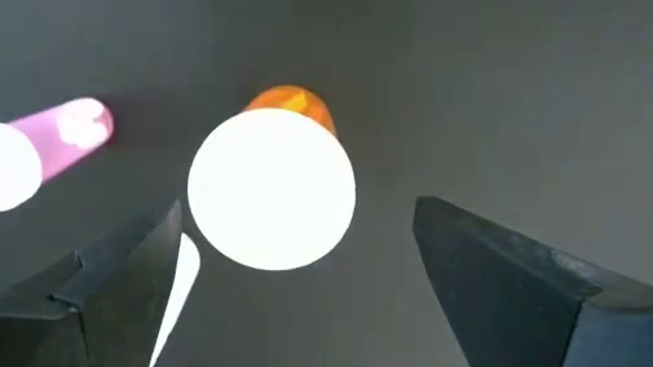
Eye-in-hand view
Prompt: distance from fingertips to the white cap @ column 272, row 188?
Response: Something like 1.4 cm.

